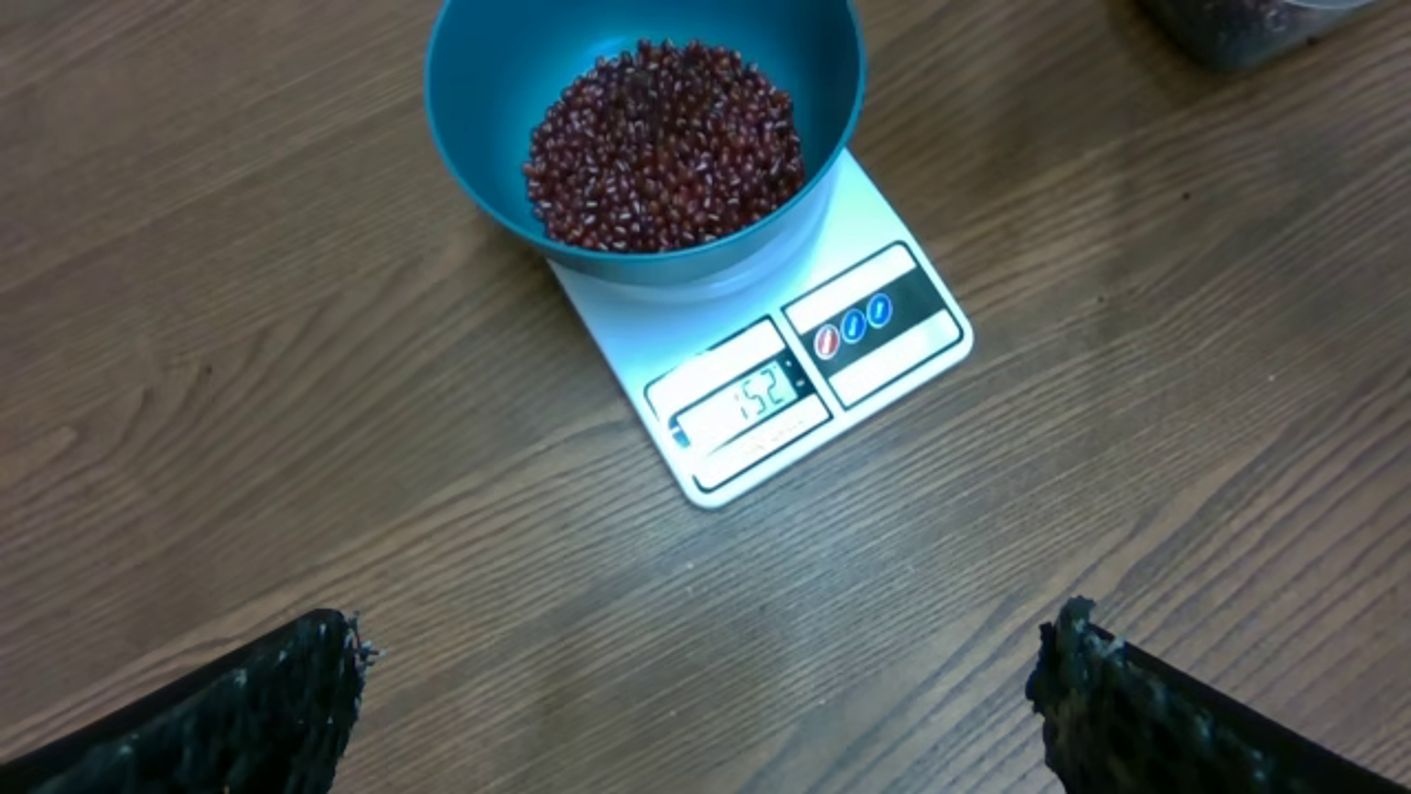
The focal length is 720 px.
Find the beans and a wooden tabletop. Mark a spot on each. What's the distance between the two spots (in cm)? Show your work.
Beans: pixel (660, 144), depth ≈ 31.7 cm
Wooden tabletop: pixel (263, 442), depth ≈ 34.2 cm
Gap in the image plane ≈ 23.4 cm
Depth gap = 34.2 − 31.7 = 2.5 cm
Total distance = √(gap in the image plane² + depth gap²) = √(23.4² + 2.5²) = 23.5 cm
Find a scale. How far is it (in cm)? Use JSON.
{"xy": [885, 331], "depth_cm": 32.8}
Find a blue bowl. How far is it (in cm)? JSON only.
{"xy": [477, 133], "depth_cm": 29.3}
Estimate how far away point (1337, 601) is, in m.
0.309
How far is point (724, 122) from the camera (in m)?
0.321
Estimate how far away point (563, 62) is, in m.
0.331
